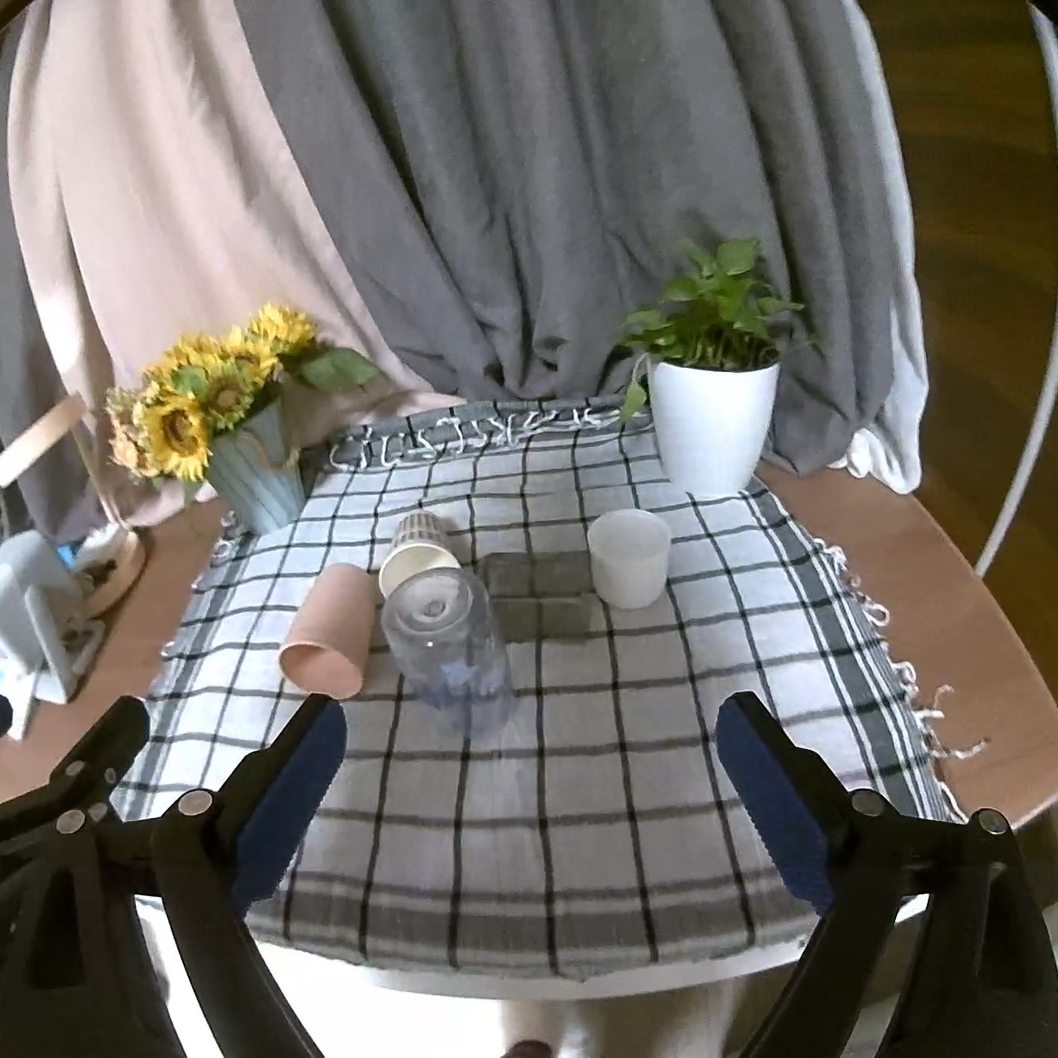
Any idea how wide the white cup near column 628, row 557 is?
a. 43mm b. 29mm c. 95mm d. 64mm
d. 64mm
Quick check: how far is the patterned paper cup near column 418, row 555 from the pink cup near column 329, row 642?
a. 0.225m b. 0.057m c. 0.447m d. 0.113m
d. 0.113m
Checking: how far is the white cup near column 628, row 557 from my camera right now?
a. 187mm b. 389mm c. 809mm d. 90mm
b. 389mm
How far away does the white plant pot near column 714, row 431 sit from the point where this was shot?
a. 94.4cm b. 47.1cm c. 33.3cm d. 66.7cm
b. 47.1cm
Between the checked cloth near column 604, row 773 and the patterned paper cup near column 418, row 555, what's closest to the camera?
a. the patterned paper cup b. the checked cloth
b. the checked cloth
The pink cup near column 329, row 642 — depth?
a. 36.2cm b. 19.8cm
a. 36.2cm
